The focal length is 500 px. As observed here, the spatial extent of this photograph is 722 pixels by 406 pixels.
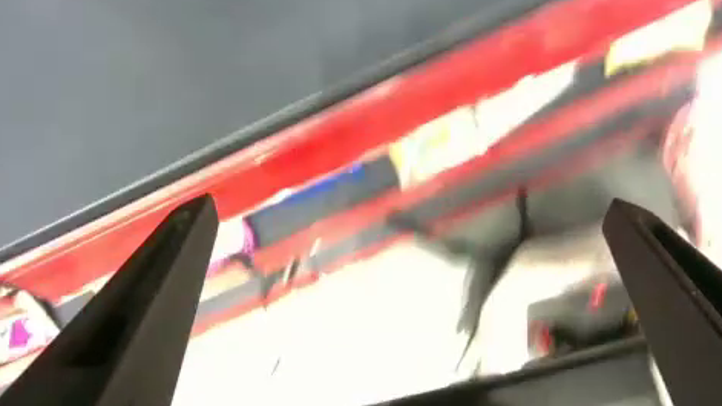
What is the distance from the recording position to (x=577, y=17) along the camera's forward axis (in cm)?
25.0

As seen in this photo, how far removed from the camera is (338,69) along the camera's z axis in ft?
0.839

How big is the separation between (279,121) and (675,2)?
0.679 feet

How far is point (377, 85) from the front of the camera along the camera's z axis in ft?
0.830

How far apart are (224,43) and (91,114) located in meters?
0.081

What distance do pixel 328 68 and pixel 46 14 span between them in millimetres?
161

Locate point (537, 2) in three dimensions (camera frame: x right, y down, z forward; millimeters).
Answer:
(86, -97, 248)

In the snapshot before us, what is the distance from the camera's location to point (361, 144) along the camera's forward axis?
266 millimetres

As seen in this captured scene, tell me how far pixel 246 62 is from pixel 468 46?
4.44 inches

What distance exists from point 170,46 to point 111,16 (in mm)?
39

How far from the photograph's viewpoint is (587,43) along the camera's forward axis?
257mm

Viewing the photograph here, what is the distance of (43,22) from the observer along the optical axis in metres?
0.282

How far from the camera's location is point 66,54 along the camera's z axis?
27.8 centimetres

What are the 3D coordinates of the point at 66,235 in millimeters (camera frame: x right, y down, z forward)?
(-154, 17, 264)

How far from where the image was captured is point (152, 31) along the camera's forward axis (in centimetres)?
27.3

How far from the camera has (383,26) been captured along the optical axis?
0.256m

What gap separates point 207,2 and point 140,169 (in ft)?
0.309

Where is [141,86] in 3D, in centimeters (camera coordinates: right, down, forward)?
(-11.5, -6.0, 26.9)
